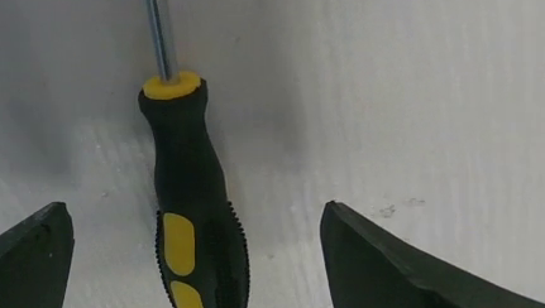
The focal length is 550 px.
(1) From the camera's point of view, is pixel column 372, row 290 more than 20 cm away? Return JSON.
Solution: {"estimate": false}
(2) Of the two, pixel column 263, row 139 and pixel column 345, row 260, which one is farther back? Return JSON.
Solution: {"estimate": "pixel column 263, row 139"}
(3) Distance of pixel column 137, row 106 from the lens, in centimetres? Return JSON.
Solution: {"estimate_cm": 14.2}
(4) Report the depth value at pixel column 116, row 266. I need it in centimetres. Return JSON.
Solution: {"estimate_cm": 17.1}
